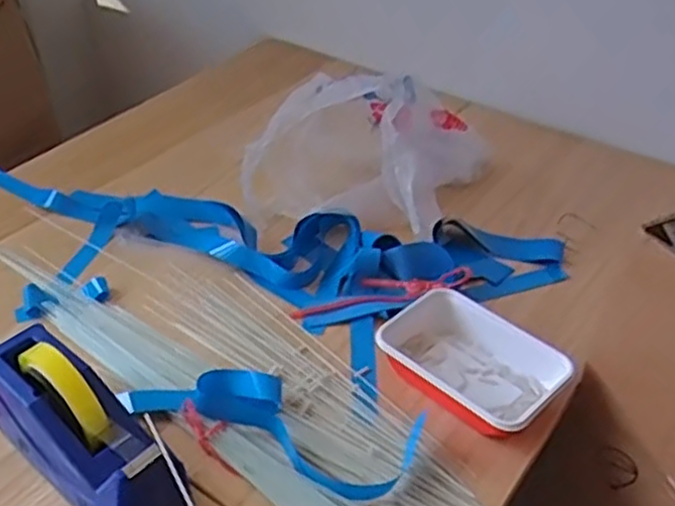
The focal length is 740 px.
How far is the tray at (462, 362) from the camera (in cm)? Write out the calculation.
Edges: (397, 313), (544, 409)
Actual size ≈ 17.1 cm
Apparent size = √((544 - 397)² + (409 - 313)²) = 176 px
Depth = focal length · actual size / apparent size = 740 · 17.1 / 176 = 71.9 cm
